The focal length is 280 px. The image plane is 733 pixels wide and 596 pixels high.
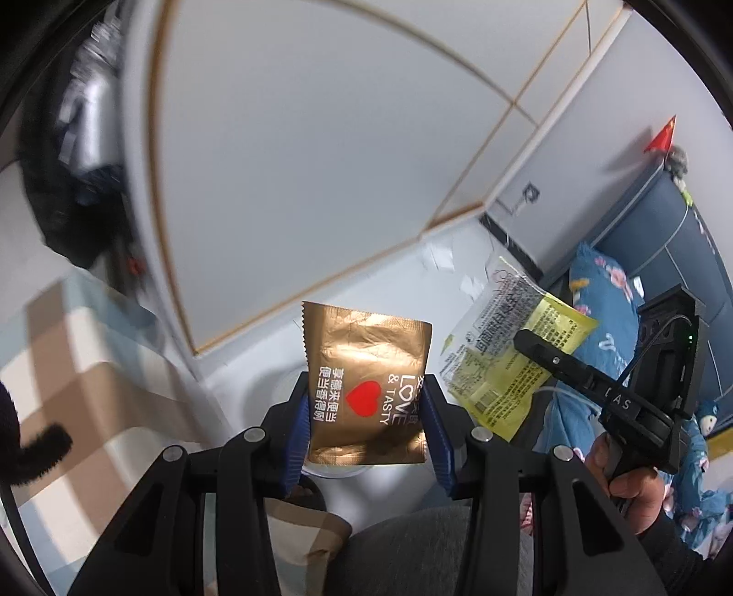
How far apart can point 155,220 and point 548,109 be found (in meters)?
1.378

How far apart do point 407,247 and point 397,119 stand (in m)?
0.607

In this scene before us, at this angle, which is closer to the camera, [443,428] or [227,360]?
[443,428]

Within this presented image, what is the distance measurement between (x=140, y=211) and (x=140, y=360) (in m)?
0.165

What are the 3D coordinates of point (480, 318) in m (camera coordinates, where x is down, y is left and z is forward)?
(0.005, -0.093, 0.215)

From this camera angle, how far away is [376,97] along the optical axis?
272 millimetres

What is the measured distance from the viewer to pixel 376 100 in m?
0.276

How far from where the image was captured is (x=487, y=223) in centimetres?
144.2

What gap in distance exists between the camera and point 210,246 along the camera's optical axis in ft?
0.970

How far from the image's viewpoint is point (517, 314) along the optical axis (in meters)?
0.194

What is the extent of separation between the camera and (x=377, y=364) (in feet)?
0.333

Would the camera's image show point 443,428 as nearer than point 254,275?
Yes

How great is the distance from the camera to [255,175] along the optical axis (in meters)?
0.261

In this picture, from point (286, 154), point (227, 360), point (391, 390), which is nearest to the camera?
point (391, 390)

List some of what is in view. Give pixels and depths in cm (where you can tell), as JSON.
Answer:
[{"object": "gold foil wrapper", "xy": [367, 367], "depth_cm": 10.1}, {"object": "blue cabinet", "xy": [674, 239]}, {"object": "blue flowered cloth", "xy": [609, 284]}]

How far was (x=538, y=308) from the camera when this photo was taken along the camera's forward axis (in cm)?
18.4

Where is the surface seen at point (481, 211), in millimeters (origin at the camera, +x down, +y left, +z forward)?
(-530, -609, 1328)

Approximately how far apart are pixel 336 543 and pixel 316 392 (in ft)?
0.794
